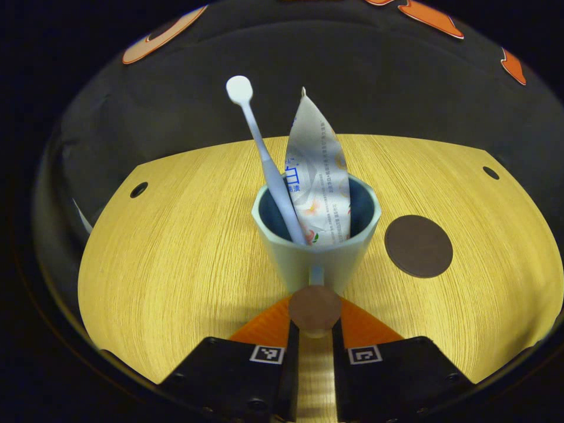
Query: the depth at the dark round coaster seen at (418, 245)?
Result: about 0.202 meters
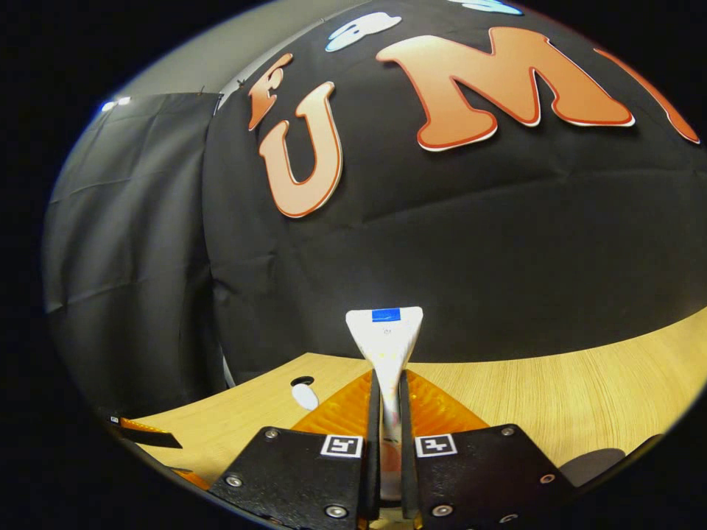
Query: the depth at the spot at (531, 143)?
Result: about 0.196 meters
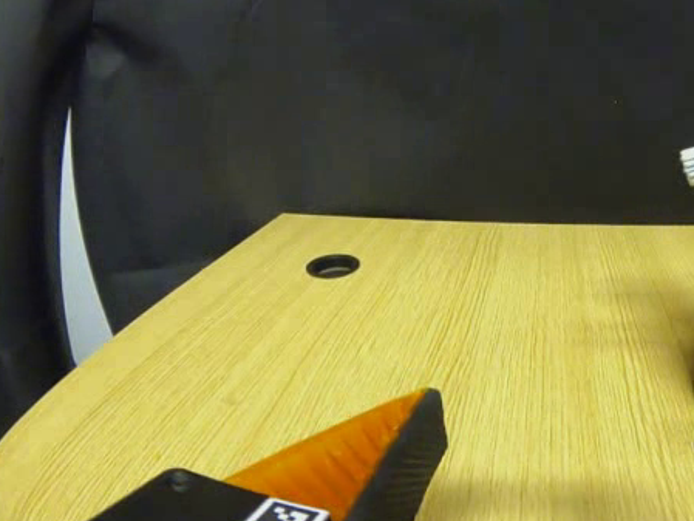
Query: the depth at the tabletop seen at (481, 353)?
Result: about 0.363 meters
